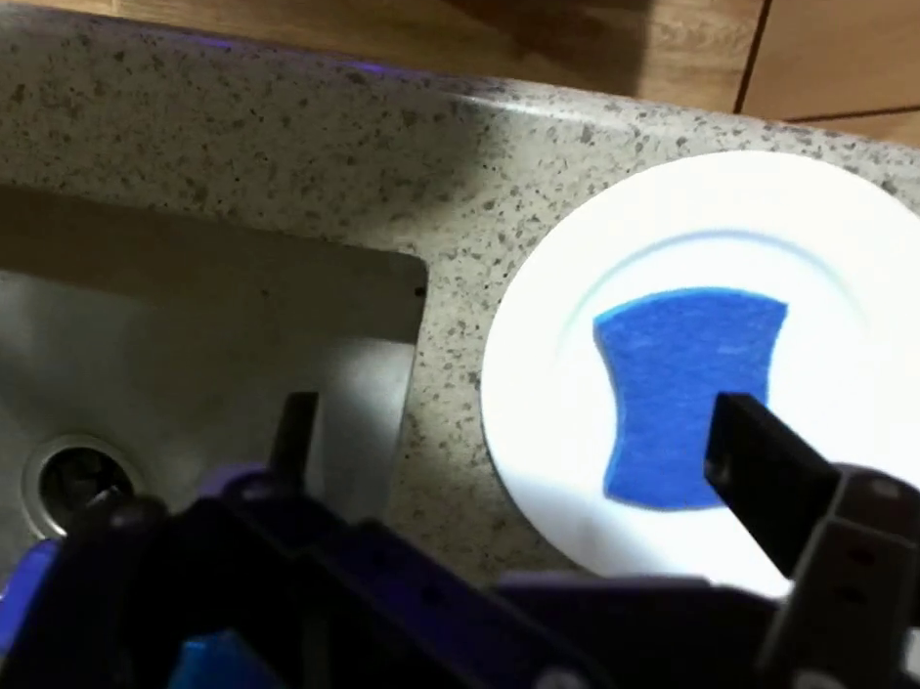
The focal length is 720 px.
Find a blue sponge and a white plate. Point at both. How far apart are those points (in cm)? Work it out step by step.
Blue sponge: at (677, 396), depth ≈ 34.7 cm
White plate: at (882, 326), depth ≈ 33.4 cm
Offset in the image plane ≈ 9.6 cm
Depth offset = 34.7 − 33.4 = 1.3 cm
Distance = √(offset in the image plane² + depth offset²) = √(9.6² + 1.3²) = 9.7 cm
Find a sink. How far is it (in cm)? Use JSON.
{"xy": [168, 307], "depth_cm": 55.2}
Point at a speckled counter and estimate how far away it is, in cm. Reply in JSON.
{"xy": [188, 112], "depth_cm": 36.1}
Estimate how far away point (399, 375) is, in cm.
53.2
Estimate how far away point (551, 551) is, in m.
0.388
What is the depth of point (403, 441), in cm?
38.7
